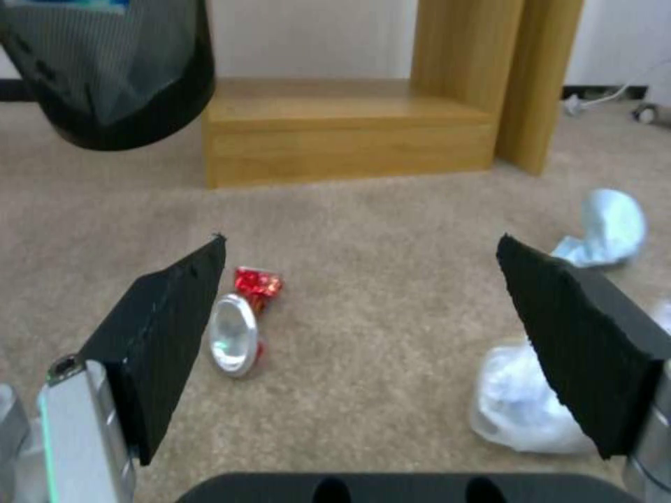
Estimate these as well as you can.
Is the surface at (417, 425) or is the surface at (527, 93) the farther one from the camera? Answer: the surface at (527, 93)
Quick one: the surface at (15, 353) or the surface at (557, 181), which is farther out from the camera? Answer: the surface at (557, 181)
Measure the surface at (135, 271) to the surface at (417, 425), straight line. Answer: ~35.7 cm
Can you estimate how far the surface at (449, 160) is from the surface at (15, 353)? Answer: ~69.0 cm
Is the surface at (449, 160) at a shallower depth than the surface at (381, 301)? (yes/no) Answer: no
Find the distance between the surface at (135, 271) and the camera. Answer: ~41.8 cm
